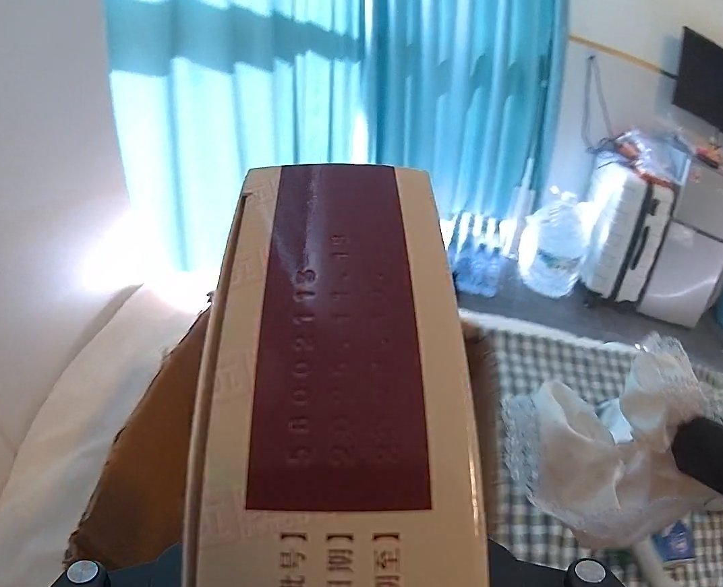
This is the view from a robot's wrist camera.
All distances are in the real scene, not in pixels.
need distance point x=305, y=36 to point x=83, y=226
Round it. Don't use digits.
one hundred thirteen centimetres

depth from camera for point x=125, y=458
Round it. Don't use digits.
twenty-three centimetres

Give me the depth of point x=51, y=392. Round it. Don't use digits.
thirty-eight centimetres

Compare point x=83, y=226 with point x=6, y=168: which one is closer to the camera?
point x=6, y=168

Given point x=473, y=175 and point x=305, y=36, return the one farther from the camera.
point x=473, y=175

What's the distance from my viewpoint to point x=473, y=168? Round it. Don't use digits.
one hundred ninety-eight centimetres

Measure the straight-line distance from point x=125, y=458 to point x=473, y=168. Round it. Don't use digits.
two hundred three centimetres

